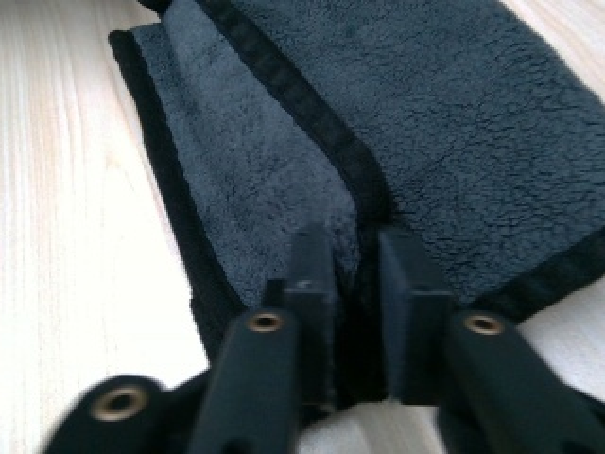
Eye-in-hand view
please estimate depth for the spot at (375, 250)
9.2 cm
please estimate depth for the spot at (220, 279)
11.3 cm
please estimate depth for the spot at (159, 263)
14.5 cm
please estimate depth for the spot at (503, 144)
11.6 cm
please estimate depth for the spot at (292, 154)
11.1 cm
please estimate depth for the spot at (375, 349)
8.8 cm
